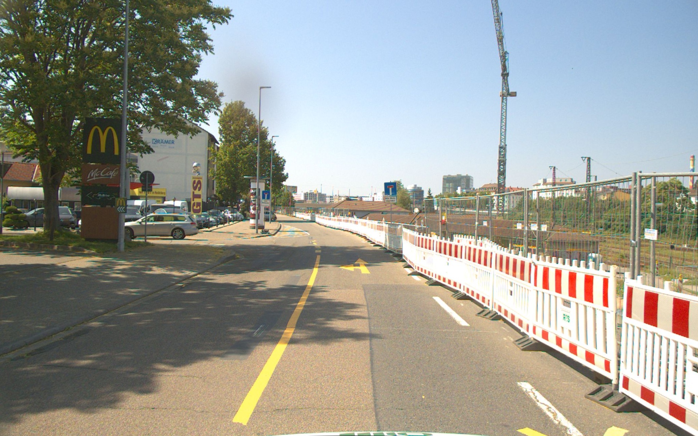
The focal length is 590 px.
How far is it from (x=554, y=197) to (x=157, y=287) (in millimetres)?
8391

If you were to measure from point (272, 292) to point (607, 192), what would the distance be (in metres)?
7.28

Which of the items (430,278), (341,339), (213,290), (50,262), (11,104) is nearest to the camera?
(341,339)

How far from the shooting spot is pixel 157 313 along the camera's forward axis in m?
9.44

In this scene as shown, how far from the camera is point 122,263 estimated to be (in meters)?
16.5

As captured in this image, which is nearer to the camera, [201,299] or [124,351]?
[124,351]

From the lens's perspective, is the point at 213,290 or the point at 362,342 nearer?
the point at 362,342

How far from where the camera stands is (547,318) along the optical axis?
691 cm

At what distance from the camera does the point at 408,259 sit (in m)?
18.2

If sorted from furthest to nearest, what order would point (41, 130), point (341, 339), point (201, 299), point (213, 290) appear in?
1. point (41, 130)
2. point (213, 290)
3. point (201, 299)
4. point (341, 339)

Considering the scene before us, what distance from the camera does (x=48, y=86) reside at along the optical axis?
1884 cm

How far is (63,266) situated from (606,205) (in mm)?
13576

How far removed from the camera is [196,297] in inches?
447

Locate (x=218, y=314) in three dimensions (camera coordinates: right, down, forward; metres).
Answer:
(-2.16, 1.50, 9.30)

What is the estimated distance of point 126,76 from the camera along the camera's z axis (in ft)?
65.6

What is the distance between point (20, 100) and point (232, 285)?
1192cm

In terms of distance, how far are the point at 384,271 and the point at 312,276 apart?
2.37 meters

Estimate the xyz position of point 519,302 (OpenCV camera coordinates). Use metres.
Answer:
(2.26, 1.15, 8.04)

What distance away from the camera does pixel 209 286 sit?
13127 millimetres

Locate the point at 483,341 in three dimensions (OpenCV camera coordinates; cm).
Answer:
(165, 155, 750)

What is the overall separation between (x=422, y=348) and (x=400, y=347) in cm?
29

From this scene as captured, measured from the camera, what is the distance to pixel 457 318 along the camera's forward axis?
9.19 meters

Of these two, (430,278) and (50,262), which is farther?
(50,262)
